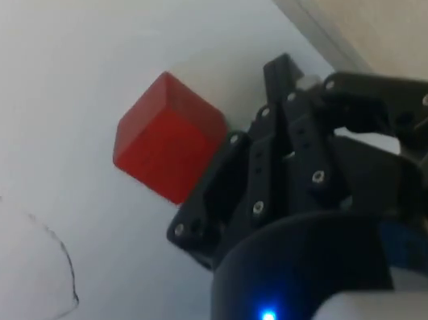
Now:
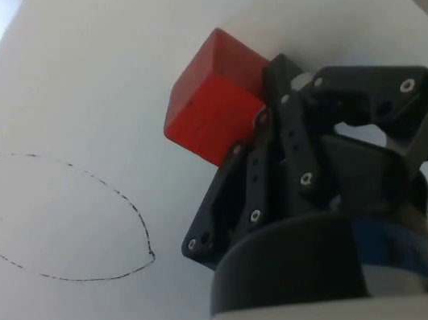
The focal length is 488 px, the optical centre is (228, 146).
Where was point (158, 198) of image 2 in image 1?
[89, 236]
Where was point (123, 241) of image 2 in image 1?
[46, 283]
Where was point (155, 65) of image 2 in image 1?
[104, 102]
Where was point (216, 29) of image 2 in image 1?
[165, 72]
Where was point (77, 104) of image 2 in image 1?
[19, 136]
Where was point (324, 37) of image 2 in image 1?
[258, 86]
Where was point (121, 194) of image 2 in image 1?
[50, 229]
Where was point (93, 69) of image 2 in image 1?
[40, 102]
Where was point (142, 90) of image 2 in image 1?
[87, 125]
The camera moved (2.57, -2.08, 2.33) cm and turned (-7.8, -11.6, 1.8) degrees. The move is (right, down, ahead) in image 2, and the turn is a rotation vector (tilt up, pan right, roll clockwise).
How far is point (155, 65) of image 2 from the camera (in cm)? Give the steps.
Match in image 1: (104, 102)
Lens distortion: small
Corrected for the turn = (104, 102) rotated by (7.8, 11.6, -1.8) degrees = (202, 38)
Shift in x = 202 - 155 = 47 px
Pixels from centre = 202 - 228 = -26 px
Depth = (focal length * move right - pixels from centre * move ahead) / shift = (488 * 2.57 - (-26) * 2.33) / 47 = (1254.16 - (-60.58)) / 47 = 1314.74 / 47 = 28.0 cm
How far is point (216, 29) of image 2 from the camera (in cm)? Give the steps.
Match in image 1: (165, 72)
Lens distortion: small
Corrected for the turn = (165, 72) rotated by (7.8, 11.6, -1.8) degrees = (261, 3)
Shift in x = 261 - 216 = 45 px
Pixels from centre = 261 - 228 = 33 px
Depth = (focal length * move right - pixels from centre * move ahead) / shift = (488 * 2.57 - 33 * 2.33) / 45 = (1254.16 - 76.89) / 45 = 1177.27 / 45 = 26.2 cm
